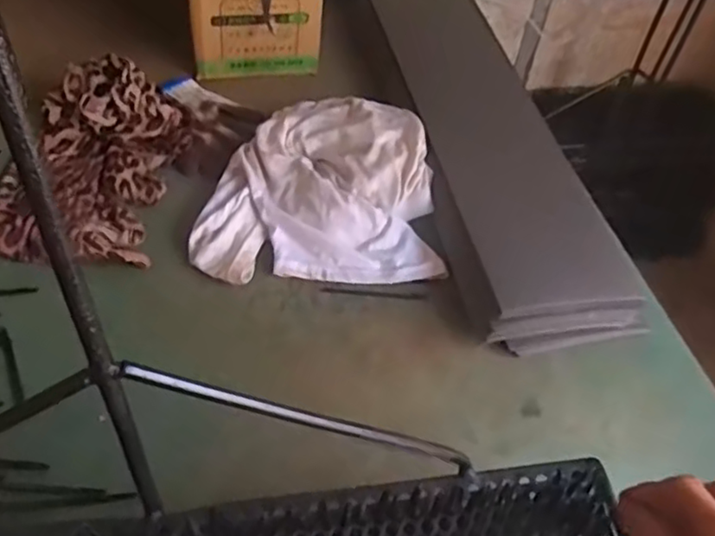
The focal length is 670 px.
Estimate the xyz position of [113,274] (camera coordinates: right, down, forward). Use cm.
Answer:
(-23.2, 0.6, 63.0)

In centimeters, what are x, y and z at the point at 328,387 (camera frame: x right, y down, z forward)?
(-2.6, 10.6, 59.3)

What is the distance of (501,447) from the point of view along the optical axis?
1.878 ft

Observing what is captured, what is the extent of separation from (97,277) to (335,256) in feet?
0.754

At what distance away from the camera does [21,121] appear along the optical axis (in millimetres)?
200

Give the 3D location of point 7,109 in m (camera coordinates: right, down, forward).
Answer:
(-0.104, -0.047, 0.195)

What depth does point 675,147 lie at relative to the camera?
4.241ft

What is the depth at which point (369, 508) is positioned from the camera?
436 mm

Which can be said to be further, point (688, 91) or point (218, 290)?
point (688, 91)

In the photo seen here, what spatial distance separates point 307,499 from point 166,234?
13.54 inches

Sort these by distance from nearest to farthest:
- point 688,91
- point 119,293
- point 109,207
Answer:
point 119,293 < point 109,207 < point 688,91

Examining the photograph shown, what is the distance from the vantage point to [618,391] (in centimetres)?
62.8

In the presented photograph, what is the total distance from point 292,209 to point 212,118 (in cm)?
19.8

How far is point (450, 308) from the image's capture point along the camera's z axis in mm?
657

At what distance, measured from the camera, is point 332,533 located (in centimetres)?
42.2

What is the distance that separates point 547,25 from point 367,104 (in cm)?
66.8

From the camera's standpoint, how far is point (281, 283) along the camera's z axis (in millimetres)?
661

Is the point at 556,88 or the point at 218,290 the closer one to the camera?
the point at 218,290

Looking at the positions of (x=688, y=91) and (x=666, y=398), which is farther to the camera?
(x=688, y=91)

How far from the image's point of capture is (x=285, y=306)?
64.6 centimetres

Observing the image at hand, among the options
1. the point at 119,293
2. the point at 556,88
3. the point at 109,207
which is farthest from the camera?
the point at 556,88

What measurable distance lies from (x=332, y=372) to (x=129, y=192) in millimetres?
291

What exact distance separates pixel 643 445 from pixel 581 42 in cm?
96.5
